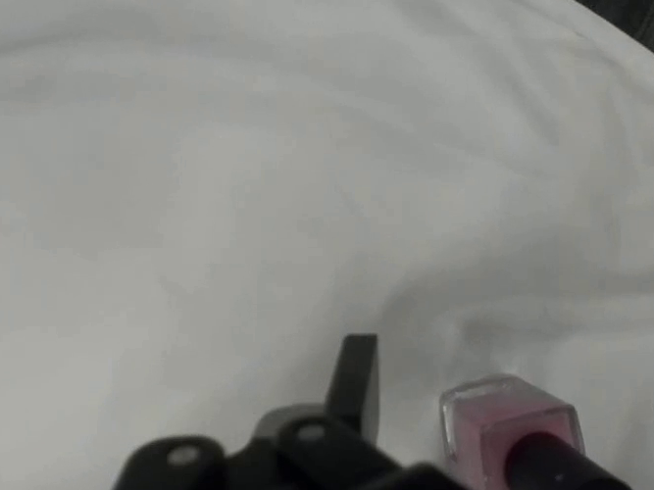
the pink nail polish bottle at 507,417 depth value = 17.6 cm
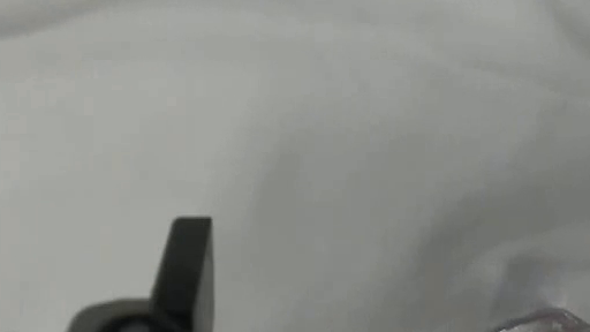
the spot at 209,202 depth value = 23.7 cm
